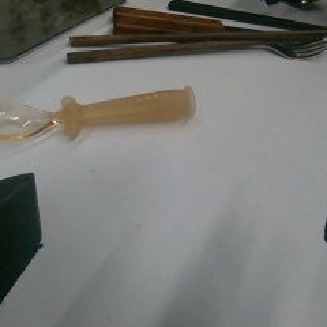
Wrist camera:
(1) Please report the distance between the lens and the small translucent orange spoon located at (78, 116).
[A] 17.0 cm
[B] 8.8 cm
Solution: A
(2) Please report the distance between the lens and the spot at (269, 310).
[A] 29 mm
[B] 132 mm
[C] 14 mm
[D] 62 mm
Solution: B
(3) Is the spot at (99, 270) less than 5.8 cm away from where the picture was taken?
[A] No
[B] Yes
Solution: A
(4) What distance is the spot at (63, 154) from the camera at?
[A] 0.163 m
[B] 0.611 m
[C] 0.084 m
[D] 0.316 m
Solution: A
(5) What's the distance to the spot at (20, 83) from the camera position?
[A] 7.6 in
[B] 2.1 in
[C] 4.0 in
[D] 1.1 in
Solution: A
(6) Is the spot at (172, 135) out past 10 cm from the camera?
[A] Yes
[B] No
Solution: A
